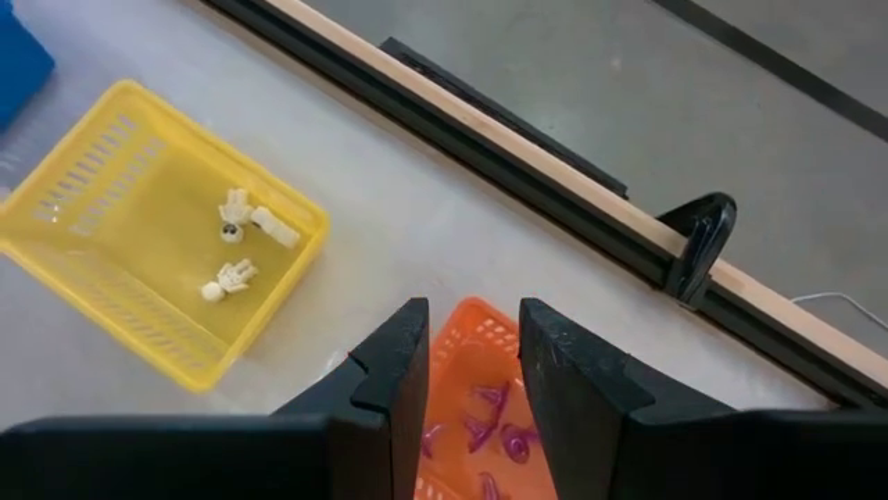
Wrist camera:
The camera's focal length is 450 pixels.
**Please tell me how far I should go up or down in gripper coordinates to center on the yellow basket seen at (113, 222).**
Move 0.03 metres down.

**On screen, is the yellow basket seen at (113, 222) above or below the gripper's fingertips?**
In the 2D image, the yellow basket seen at (113, 222) is above the gripper's fingertips.

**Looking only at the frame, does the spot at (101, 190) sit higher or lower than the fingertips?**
The spot at (101, 190) is higher in the frame.

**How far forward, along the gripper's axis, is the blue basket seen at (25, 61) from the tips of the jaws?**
About 0.22 metres.

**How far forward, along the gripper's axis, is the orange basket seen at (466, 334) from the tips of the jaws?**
About 0.13 metres.

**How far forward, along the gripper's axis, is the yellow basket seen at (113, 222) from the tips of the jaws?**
About 0.18 metres.

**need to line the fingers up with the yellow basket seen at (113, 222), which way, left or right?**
That's left.

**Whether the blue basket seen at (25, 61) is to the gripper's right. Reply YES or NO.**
NO

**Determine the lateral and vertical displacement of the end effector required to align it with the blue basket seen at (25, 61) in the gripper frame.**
It's 0.29 metres left and 0.07 metres up.

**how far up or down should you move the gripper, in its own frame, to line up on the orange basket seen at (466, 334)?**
Go 0.08 metres down.

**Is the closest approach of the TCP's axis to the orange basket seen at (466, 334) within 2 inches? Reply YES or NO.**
NO

